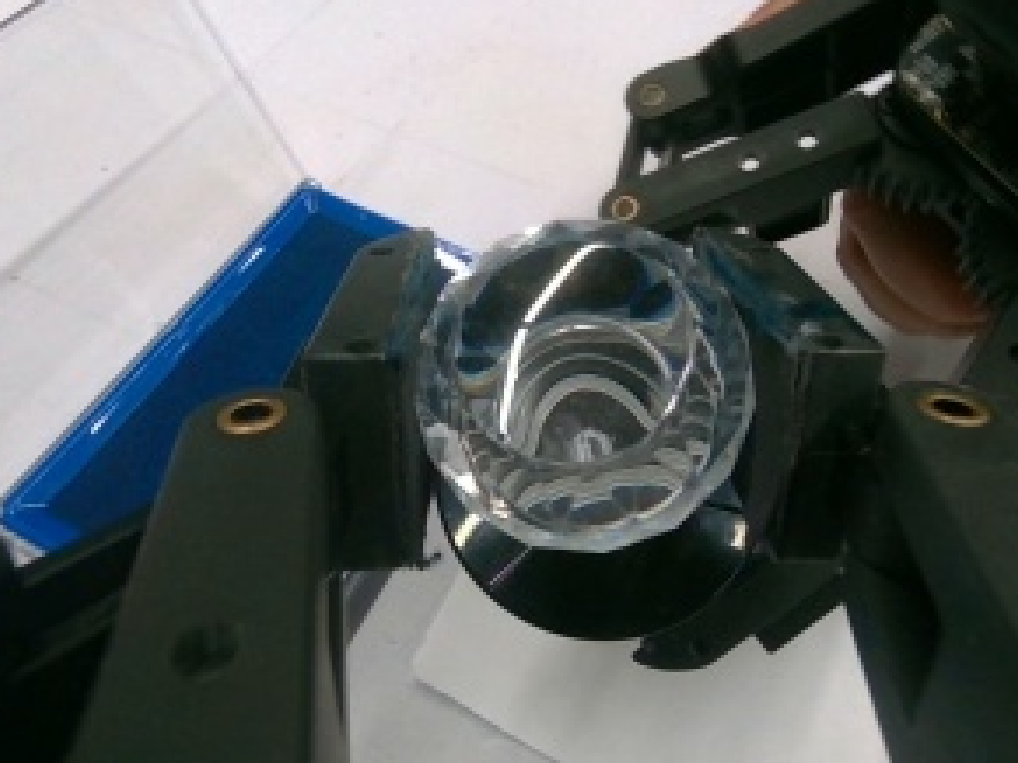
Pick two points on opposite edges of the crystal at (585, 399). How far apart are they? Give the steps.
True size ≈ 4.0 cm
Edge pixels: (585, 222), (585, 551)
Size in pixels = 551 − 222 = 329 px
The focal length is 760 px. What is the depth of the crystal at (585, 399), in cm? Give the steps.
Distance = focal length × true size ÷ size in pixels = 760 × 4.0 ÷ 329 = 9.2 cm
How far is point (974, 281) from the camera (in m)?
0.125
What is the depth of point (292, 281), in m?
0.231
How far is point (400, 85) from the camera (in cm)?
30.8
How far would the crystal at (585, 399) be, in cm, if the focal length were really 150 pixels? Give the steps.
Distance = focal length × true size ÷ size in pixels = 150 × 4.0 ÷ 329 = 1.8 cm
